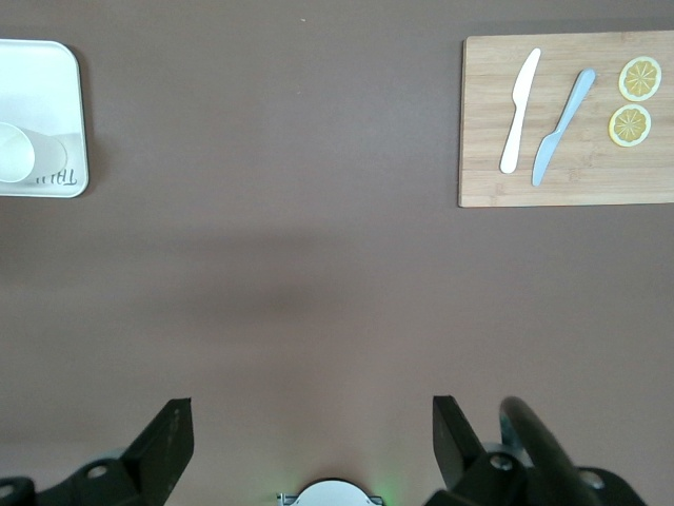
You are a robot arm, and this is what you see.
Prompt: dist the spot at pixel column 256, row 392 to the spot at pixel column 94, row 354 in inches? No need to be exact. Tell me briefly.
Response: About 11 in.

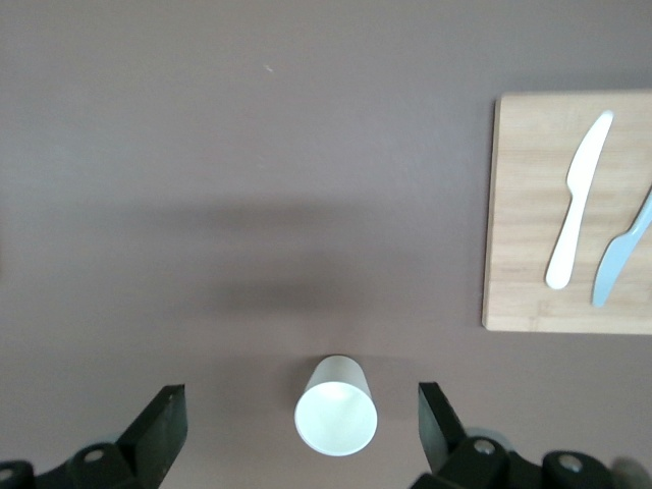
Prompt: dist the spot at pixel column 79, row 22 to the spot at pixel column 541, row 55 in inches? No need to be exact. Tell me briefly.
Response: About 18 in.

